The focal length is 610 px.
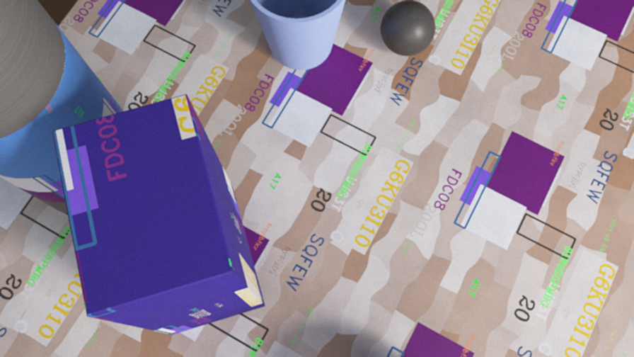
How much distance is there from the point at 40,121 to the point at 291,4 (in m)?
0.238

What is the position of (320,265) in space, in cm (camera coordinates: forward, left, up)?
(44.5, -0.2, -6.3)

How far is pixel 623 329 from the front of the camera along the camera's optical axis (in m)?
0.431

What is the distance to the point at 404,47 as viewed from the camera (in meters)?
0.466

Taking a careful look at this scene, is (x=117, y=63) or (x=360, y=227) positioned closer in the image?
(x=360, y=227)

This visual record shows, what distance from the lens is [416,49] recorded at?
46.8 centimetres

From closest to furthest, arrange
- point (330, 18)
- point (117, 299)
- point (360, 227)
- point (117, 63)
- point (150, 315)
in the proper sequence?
point (117, 299) < point (150, 315) < point (330, 18) < point (360, 227) < point (117, 63)

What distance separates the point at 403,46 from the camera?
466mm

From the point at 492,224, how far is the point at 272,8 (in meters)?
0.236

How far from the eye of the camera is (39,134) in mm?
326

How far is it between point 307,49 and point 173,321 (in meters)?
0.215

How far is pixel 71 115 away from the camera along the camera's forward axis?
33.9cm

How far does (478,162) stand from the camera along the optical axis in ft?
1.535

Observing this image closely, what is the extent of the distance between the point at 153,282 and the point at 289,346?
17.8cm

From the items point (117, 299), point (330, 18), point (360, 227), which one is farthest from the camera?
point (360, 227)

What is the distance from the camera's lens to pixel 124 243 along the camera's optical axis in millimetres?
281

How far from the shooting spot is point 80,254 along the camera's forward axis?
0.279 meters

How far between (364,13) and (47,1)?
1.354 feet

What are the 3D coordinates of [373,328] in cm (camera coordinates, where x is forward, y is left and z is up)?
(43.2, -4.0, -10.6)

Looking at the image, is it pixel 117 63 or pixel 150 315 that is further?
pixel 117 63

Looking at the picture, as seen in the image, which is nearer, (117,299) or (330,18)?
(117,299)

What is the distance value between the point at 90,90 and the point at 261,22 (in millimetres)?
133

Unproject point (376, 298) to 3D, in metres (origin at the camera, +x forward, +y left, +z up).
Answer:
(0.438, -0.043, -0.086)
